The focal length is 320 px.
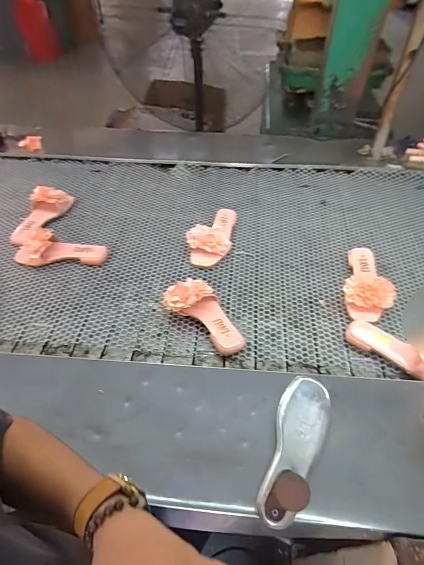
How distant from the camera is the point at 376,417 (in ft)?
1.726

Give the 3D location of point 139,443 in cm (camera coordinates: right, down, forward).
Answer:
(-12.3, 27.7, 50.6)

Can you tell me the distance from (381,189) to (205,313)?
0.752 metres

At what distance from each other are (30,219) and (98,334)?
1.631 ft

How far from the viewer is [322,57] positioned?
1.295 metres

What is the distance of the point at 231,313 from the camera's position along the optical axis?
0.756 meters

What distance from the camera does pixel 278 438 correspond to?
0.500m

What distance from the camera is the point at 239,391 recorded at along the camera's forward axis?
1.829ft

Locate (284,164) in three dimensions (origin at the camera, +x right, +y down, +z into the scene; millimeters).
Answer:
(246, -380, 1199)

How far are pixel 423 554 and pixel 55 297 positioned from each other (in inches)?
33.74

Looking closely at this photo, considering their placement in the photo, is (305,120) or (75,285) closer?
(75,285)

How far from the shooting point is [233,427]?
522mm

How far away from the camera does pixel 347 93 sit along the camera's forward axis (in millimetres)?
1236

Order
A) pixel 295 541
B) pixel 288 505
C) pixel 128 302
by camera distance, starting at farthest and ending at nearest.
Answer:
pixel 295 541 → pixel 128 302 → pixel 288 505

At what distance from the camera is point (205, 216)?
102.0 centimetres

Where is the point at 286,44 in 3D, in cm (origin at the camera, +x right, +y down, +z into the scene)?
(30.1, -92.6, 151.7)

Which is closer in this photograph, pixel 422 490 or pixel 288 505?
pixel 288 505

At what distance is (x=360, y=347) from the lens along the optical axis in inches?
26.49

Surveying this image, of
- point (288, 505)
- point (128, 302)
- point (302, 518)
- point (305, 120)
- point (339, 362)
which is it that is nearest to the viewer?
point (288, 505)

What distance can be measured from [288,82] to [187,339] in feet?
4.070

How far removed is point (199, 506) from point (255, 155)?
109.3 cm

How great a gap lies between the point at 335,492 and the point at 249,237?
2.196ft

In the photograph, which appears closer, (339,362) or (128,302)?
(339,362)
